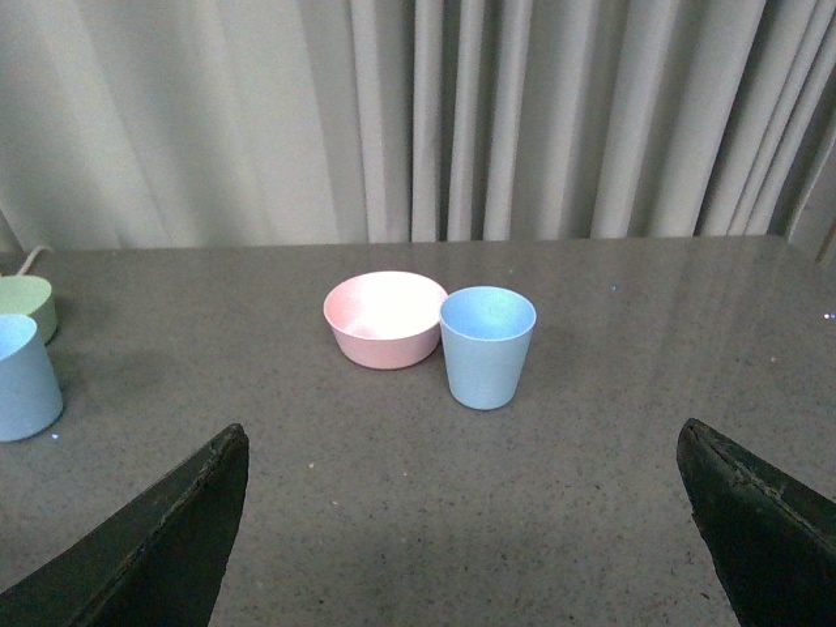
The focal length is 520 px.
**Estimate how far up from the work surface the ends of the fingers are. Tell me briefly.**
The tool tip's height over the work surface is 9.1 in.

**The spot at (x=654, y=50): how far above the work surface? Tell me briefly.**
Relative to the work surface, the height of the spot at (x=654, y=50) is 9.4 in.

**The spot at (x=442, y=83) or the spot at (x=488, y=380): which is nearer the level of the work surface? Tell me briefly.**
Of the spot at (x=442, y=83) and the spot at (x=488, y=380), the spot at (x=488, y=380) is lower.

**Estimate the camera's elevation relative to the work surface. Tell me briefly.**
The lens's height over the work surface is 12.0 in.

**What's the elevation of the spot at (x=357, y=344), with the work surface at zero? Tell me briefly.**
Measured up from the work surface, the spot at (x=357, y=344) is at 1.2 in.

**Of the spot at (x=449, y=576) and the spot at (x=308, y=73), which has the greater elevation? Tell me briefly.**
The one that's higher is the spot at (x=308, y=73).

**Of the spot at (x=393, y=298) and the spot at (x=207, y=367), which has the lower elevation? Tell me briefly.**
The one that's lower is the spot at (x=207, y=367).

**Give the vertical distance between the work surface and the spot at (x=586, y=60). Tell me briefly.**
Relative to the work surface, the height of the spot at (x=586, y=60) is 9.0 in.

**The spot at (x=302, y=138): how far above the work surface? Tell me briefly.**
Relative to the work surface, the height of the spot at (x=302, y=138) is 5.7 in.

